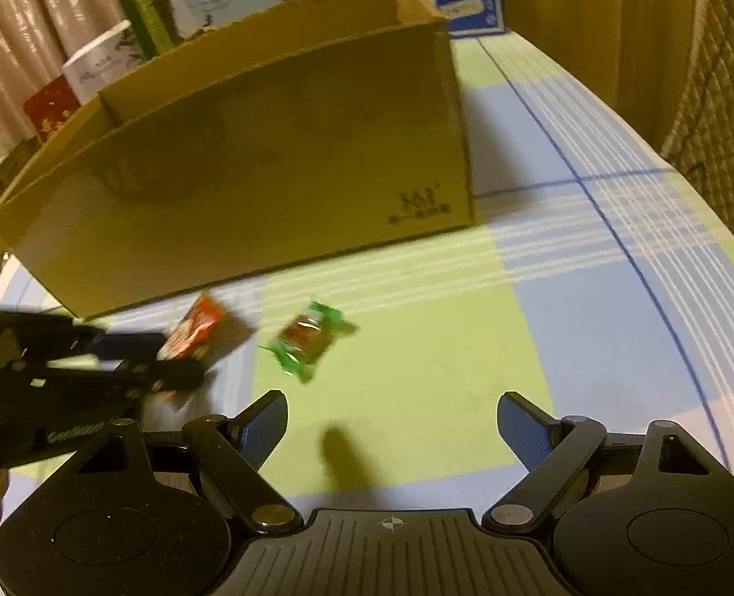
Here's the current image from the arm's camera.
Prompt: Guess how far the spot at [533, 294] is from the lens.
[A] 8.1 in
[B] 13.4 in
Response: A

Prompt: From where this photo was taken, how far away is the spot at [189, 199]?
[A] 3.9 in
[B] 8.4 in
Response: B

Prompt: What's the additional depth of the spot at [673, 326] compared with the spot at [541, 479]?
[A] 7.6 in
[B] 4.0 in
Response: B

